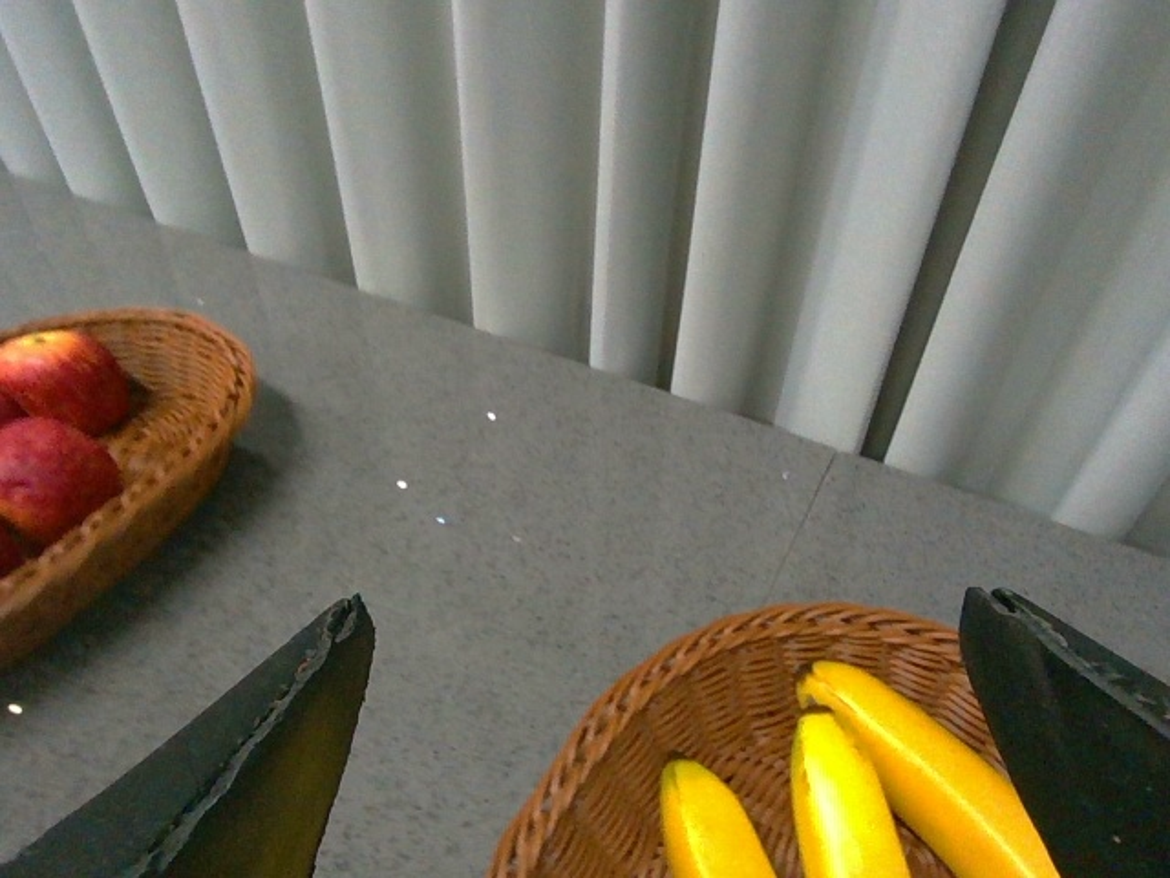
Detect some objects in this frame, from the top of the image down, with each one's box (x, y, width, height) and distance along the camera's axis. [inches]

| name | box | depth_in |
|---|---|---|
| brown wicker basket | [0, 309, 256, 359] | 20.9 |
| red apple | [0, 329, 130, 106] | 18.8 |
| red apple | [0, 417, 122, 130] | 15.7 |
| red apple | [0, 523, 26, 55] | 14.8 |
| brown wicker basket | [488, 604, 516, 274] | 13.2 |
| yellow banana | [797, 660, 261, 218] | 11.5 |
| yellow banana | [790, 708, 120, 170] | 10.0 |
| yellow banana | [660, 759, 115, 119] | 11.3 |

